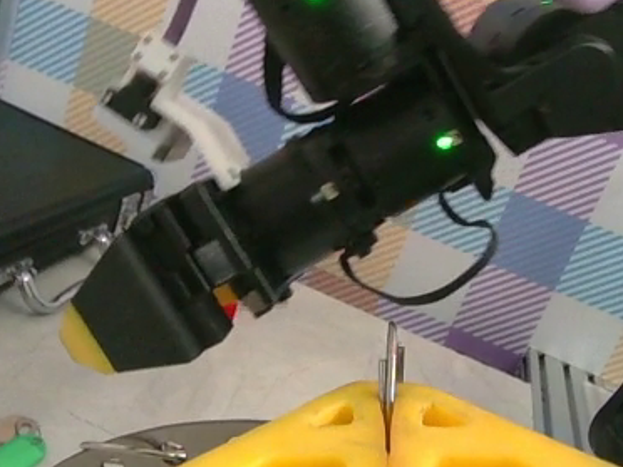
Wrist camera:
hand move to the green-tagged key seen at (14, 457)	Left: 211 mm / down: 237 mm / forward: 196 mm.
